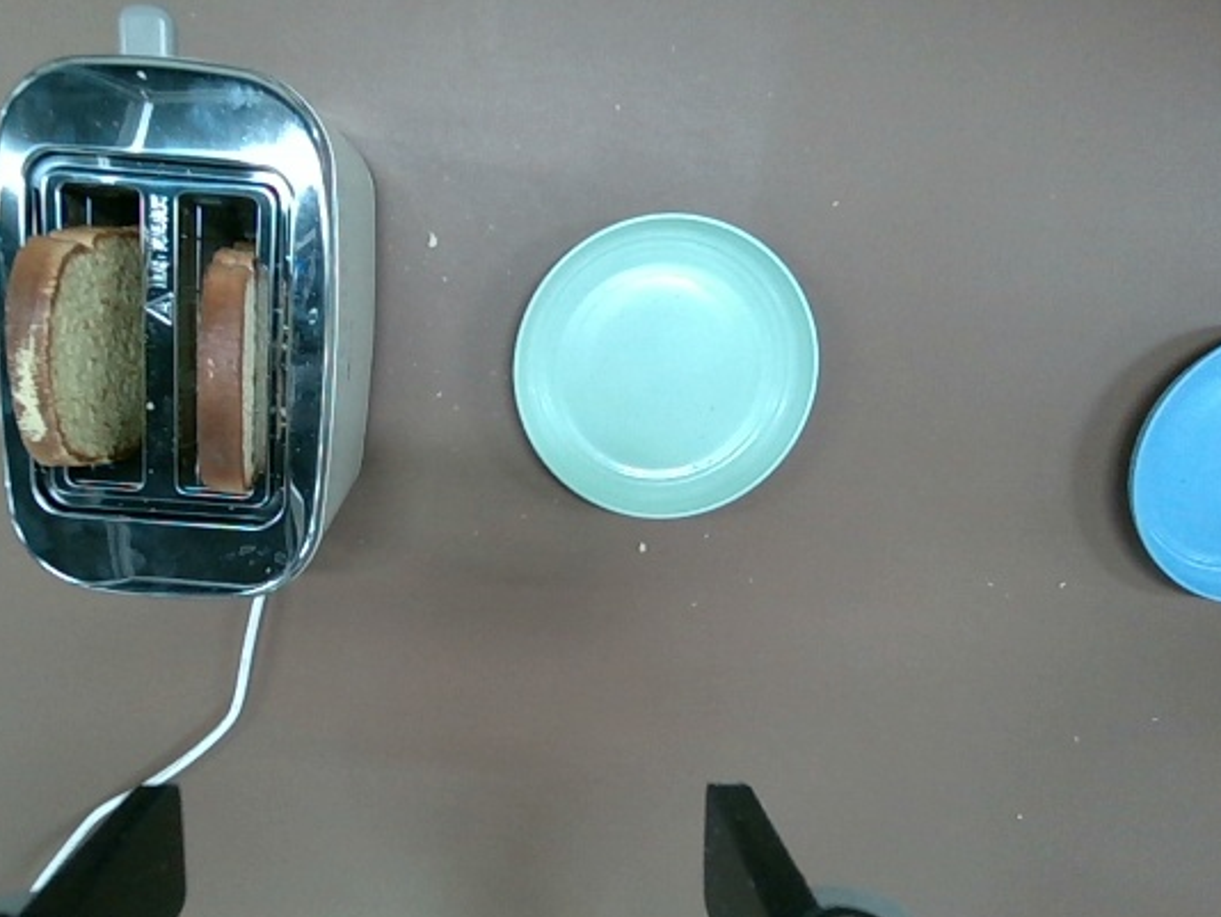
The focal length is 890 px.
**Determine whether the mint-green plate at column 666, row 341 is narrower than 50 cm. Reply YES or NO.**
YES

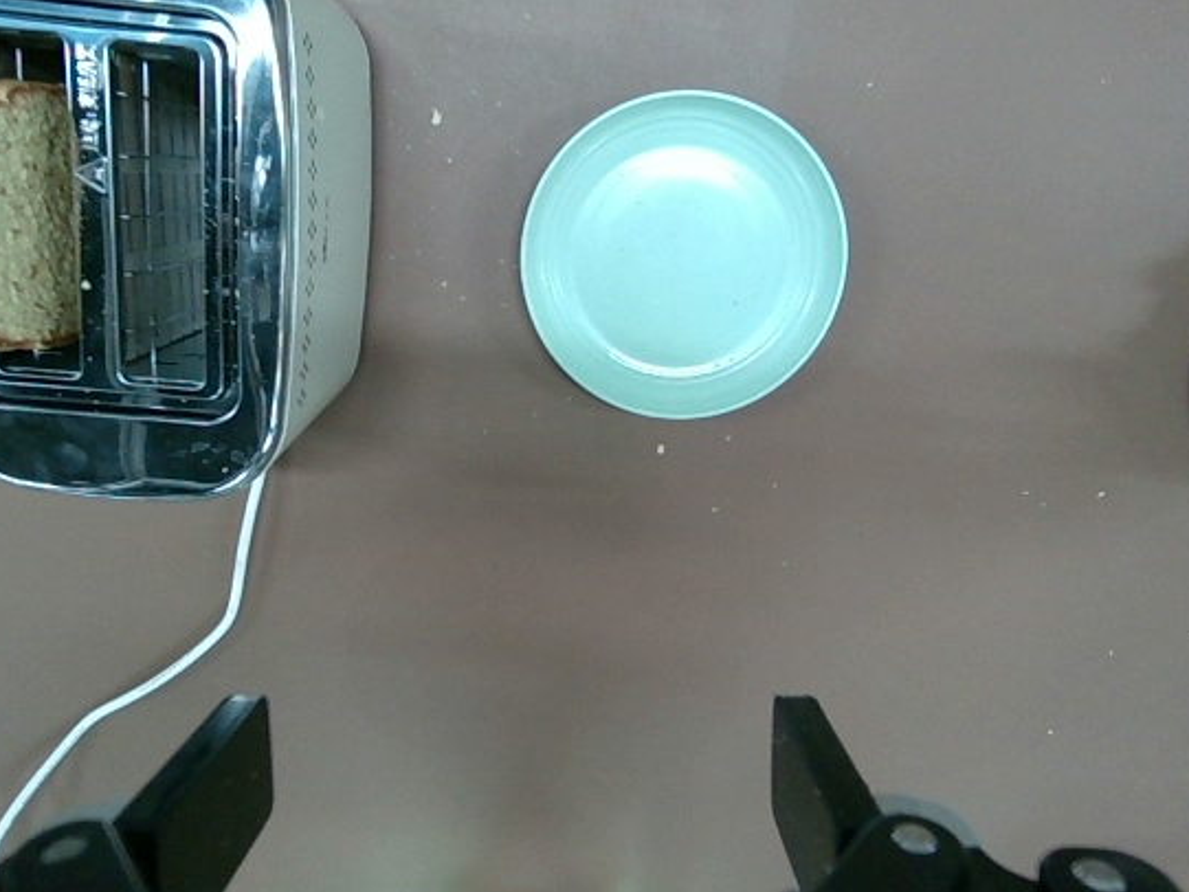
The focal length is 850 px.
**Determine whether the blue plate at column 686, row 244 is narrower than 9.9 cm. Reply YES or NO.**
NO

